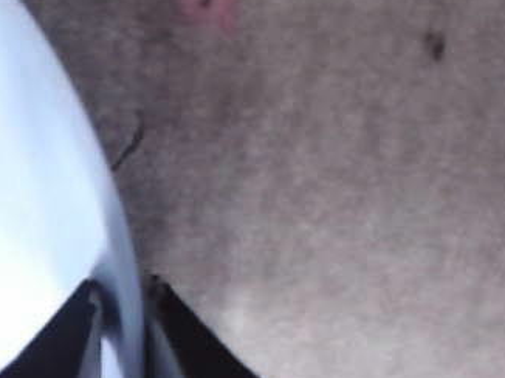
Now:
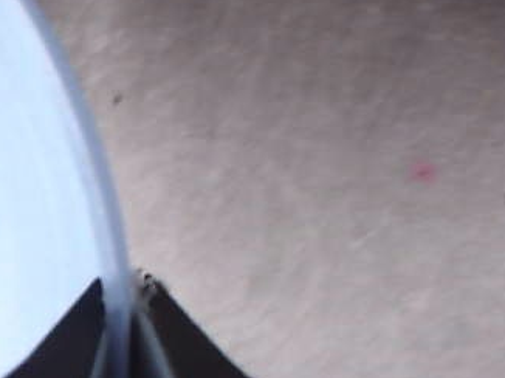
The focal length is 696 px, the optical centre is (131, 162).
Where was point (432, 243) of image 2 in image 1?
[251, 198]
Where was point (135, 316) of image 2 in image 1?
on the gripper
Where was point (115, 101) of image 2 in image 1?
out of view
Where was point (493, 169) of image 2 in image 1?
out of view
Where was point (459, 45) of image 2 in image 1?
out of view
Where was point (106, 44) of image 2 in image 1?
out of view
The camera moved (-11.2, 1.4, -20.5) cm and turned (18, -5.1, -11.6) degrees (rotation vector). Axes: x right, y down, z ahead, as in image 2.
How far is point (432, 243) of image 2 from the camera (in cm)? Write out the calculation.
Same point in image 1: (251, 198)
Lens distortion: small
Corrected for the turn = (251, 198) rotated by (-18, 5.1, 11.6) degrees = (293, 464)
Disparity in y = 464 − 243 = 221 px
Pixels from centre = 464 − 162 = 302 px
Depth = (focal length × move down − pixels from centre × move ahead) ÷ disparity = (696 × 1.4 − 302 × (-20.5)) ÷ 221 = (974.4 − (-6191)) ÷ 221 = 7165.4 ÷ 221 = 32.4 cm
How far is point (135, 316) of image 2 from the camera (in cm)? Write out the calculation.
Same point in image 1: it moves with the camera, so can't triangulate
Estimated depth ≈ 11.3 cm
